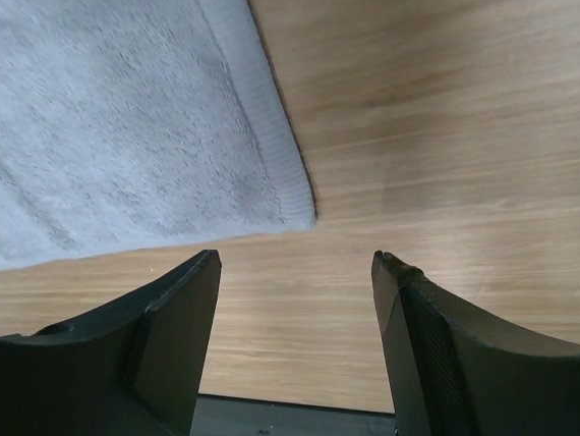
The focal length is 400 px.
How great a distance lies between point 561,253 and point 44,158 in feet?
0.802

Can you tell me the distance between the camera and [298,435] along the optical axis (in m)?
0.334

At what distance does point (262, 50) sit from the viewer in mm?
137

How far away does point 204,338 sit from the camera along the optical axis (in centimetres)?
12.6

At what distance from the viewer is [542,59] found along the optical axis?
0.115m

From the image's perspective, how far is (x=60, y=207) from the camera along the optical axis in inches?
9.03

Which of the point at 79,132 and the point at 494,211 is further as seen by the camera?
the point at 79,132

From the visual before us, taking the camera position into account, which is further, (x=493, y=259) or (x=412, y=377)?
(x=493, y=259)

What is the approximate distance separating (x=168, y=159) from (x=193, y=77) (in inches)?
1.76

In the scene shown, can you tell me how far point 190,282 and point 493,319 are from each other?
7.5 centimetres

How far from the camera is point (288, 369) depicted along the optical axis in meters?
0.274

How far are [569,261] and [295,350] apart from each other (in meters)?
0.162

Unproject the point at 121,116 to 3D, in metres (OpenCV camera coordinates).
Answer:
(-0.073, -0.044, 0.174)

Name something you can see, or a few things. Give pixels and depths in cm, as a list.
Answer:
- towel (108, 117): 17.6 cm

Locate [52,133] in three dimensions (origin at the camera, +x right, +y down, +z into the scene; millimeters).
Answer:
(-115, -41, 193)

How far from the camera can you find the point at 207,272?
0.419 feet

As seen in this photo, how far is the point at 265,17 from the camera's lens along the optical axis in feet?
0.427

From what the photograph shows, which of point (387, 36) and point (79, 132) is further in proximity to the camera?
point (79, 132)
